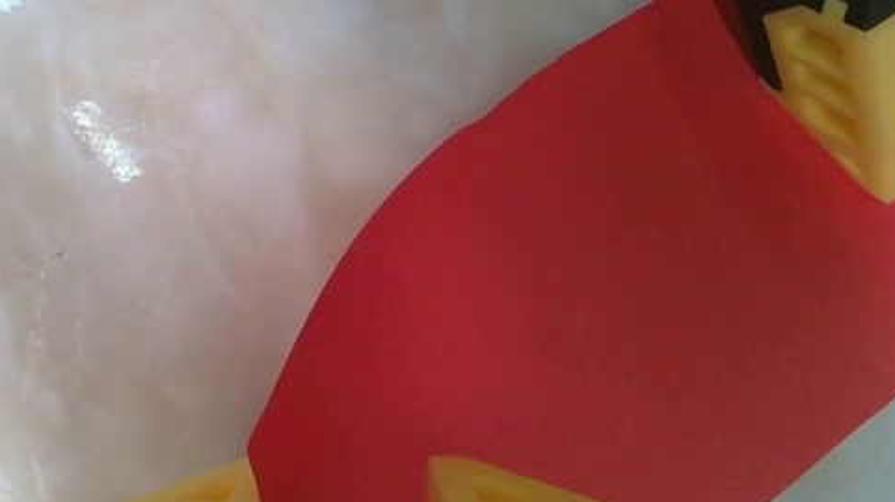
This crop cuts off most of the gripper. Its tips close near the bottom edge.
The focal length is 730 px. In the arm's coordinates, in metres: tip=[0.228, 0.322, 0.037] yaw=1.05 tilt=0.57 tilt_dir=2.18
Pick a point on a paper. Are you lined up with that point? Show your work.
Paper: pixel (594, 300)
Spot straight below the gripper: (313, 440)
Error right in the picture ≈ 0.052 m
Error up in the picture ≈ 0.022 m
Picture right, in the arm's axes = (cos(yaw), sin(yaw)) = (cos(1.05), sin(1.05)) = (0.498, 0.867)
Picture up, in the arm's axes = (-sin(yaw), cos(yaw)) = (-0.867, 0.498)
Move = error right × picture right + error up × picture up = 0.052 × (0.498, 0.867) + 0.022 × (-0.867, 0.498) = (0.007, 0.056) m
Target = tip + move = (0.228, 0.322) + (0.007, 0.056) = (0.235, 0.378) m
Distance to move = √(0.007² + 0.056²) = 0.056 m
Lined up (within 0.02 m)? 0.056 ≥ 0.02, so no
